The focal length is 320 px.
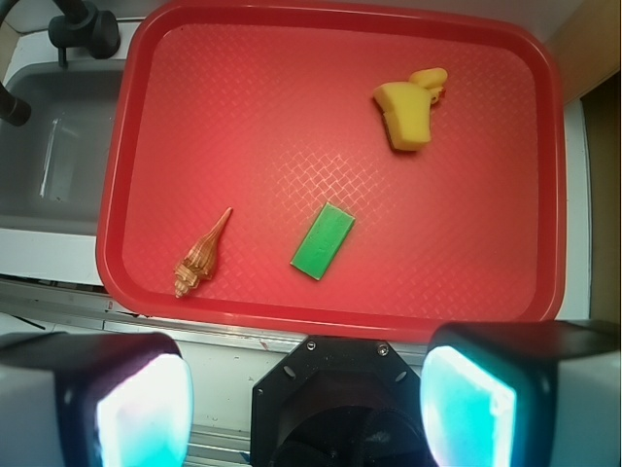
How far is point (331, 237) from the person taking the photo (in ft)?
0.91

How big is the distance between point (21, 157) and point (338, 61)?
337 mm

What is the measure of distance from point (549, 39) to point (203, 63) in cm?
34.4

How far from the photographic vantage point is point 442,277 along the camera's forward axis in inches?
11.09

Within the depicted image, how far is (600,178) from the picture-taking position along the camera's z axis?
278 millimetres

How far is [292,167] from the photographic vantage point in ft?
0.97

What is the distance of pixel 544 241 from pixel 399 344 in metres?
0.16

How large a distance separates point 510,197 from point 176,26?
0.36 metres

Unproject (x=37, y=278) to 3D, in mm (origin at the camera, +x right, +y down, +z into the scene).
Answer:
(-254, 40, 298)

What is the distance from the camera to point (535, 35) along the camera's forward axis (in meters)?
0.29

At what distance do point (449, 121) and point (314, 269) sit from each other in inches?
7.39

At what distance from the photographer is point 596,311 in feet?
0.90

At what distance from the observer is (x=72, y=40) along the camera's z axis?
0.906 ft

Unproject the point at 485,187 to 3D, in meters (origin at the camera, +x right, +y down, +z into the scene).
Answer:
(0.174, -0.047, 0.287)

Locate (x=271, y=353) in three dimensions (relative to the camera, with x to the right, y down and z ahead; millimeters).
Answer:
(-21, 102, 281)

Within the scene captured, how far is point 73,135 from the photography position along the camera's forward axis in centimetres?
30.9

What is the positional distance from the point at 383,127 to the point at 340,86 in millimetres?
57

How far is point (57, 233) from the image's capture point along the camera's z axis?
0.30 metres
